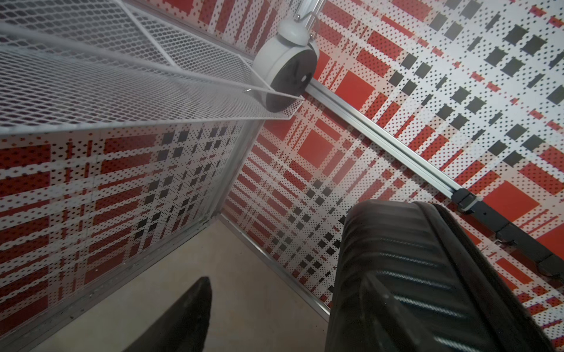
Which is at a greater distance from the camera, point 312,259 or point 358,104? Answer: Point 312,259.
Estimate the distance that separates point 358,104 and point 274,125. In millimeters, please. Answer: About 205 mm.
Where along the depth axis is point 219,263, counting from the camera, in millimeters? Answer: About 508 mm.
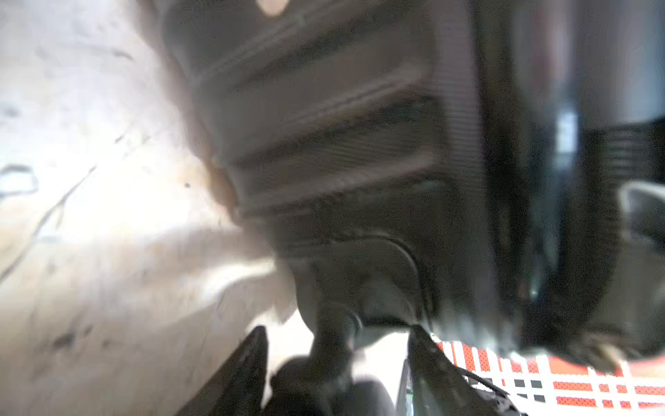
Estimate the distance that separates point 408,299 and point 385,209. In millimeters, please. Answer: About 38 mm.
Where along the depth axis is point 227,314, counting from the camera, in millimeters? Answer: About 89 mm.
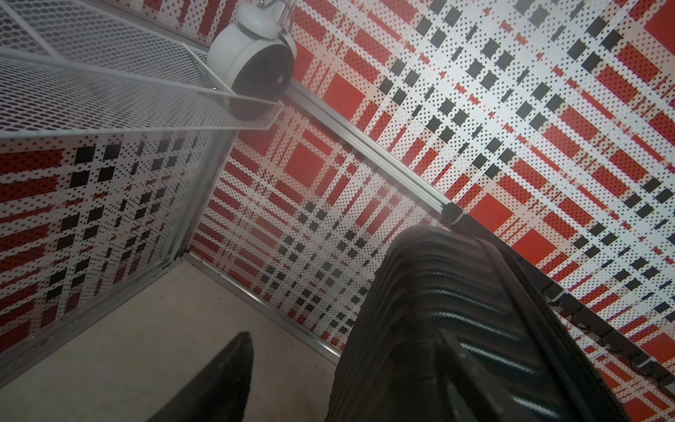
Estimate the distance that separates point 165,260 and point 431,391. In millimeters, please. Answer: About 629 mm.
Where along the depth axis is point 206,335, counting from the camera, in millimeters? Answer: About 464 mm.
